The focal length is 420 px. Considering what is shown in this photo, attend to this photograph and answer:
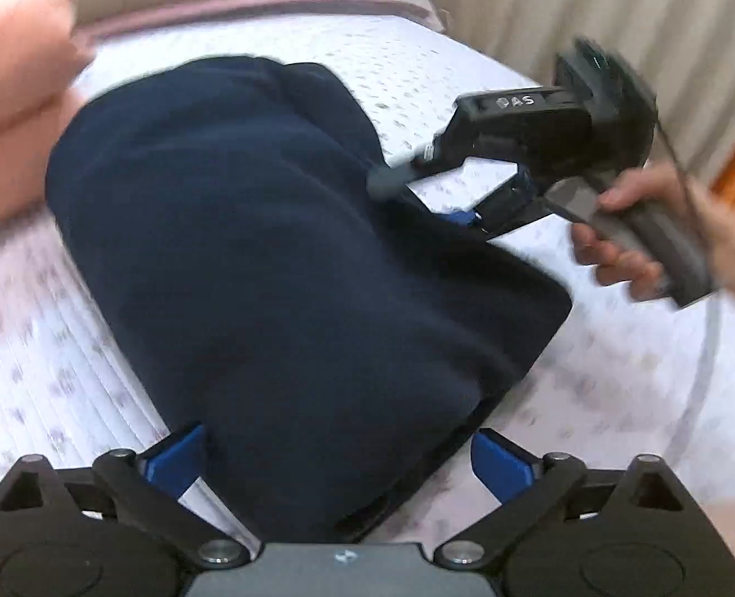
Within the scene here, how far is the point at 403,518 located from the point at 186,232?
6.89 inches

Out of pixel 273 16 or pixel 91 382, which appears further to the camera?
pixel 273 16

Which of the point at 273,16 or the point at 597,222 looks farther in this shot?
the point at 273,16

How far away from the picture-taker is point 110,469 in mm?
74

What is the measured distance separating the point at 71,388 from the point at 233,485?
13.0 centimetres

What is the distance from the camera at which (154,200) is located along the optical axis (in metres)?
0.164

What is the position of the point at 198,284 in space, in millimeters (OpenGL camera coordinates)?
(-68, 6, -158)

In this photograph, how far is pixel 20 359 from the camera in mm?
188

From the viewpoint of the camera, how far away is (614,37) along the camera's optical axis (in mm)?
970

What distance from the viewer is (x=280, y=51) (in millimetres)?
606

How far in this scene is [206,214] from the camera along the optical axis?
16.4cm

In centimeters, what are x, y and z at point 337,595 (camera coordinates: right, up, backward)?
(-0.4, -4.1, -4.7)

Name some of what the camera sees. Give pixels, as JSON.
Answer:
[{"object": "navy garment", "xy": [287, 247]}]

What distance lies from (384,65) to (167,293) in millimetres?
665

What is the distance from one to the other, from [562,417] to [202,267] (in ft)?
0.824

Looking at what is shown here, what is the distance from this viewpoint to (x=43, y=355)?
195 millimetres

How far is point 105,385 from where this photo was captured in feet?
0.648

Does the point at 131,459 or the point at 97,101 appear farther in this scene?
the point at 97,101
